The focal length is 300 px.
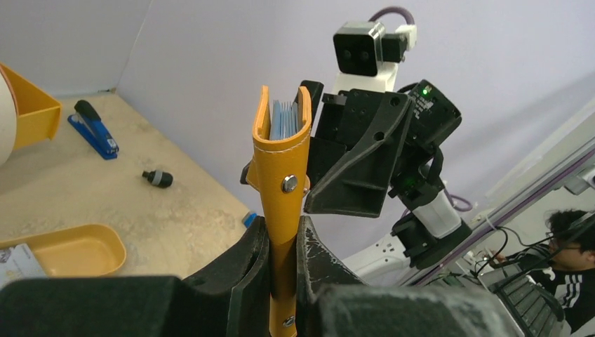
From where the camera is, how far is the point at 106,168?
0.681 meters

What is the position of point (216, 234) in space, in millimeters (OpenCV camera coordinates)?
(-211, 154, 743)

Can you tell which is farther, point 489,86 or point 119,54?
point 119,54

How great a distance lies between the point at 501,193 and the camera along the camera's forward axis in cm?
73.1

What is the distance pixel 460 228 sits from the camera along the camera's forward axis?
0.507 meters

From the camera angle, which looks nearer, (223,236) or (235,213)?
(223,236)

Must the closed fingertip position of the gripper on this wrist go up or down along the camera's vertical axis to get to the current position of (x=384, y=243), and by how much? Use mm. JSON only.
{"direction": "down", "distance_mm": 110}

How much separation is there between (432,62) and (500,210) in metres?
0.378

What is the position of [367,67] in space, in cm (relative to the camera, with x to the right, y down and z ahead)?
(5.9, -9.4, 27.1)

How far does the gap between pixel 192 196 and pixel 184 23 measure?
46.6cm

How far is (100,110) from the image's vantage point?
80.7 cm

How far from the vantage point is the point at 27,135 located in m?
0.475

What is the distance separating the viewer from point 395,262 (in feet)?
1.789

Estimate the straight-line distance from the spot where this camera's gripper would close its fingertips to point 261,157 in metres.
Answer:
0.061

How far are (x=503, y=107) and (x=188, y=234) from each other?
2.598 ft

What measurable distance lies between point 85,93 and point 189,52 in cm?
30.9

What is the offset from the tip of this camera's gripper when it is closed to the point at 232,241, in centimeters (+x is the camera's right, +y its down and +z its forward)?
(-16.7, 15.2, 61.0)

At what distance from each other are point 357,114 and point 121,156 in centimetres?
67.6

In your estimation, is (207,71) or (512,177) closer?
(512,177)

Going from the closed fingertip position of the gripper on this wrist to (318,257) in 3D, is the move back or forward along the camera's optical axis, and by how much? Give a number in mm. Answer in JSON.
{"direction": "back", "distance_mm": 58}

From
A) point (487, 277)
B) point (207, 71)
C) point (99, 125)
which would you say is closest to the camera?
point (487, 277)

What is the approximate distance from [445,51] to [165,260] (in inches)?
30.12

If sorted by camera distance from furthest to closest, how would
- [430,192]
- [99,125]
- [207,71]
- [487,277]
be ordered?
[207,71] > [99,125] > [487,277] > [430,192]

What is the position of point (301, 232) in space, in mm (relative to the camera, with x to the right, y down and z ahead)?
(0, 23, 114)

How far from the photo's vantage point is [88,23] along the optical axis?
2.316 ft

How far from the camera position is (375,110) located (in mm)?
256

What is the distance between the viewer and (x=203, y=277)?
0.244 feet
